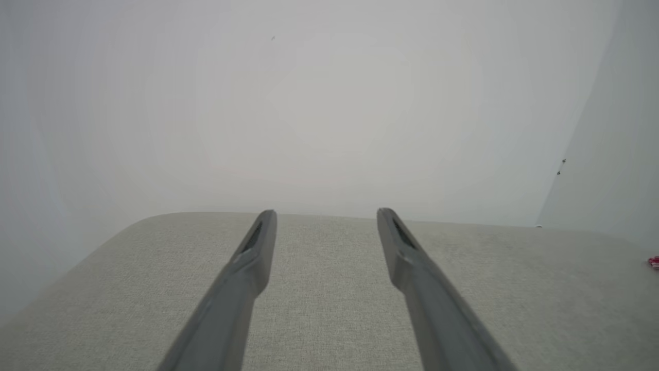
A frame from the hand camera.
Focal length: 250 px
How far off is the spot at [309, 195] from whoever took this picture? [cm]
Around 65.7 centimetres.
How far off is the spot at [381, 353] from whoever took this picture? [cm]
Around 24.4 centimetres.
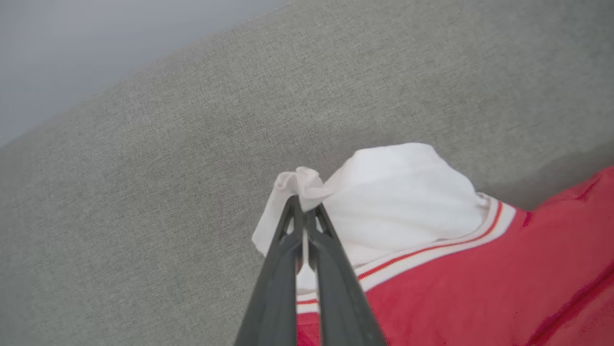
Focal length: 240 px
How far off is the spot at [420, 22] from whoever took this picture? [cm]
Around 19.6 centimetres.
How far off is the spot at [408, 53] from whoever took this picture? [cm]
Around 19.2 centimetres.
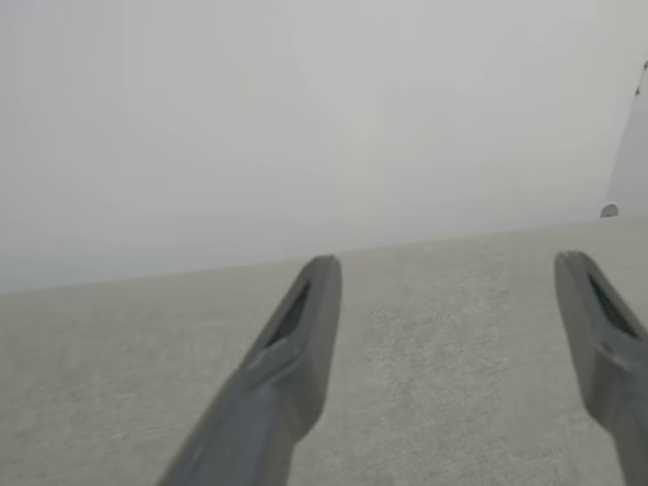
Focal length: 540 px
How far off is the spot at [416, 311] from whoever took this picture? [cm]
Around 33.5 centimetres.
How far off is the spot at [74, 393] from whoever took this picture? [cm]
Around 28.3 centimetres.
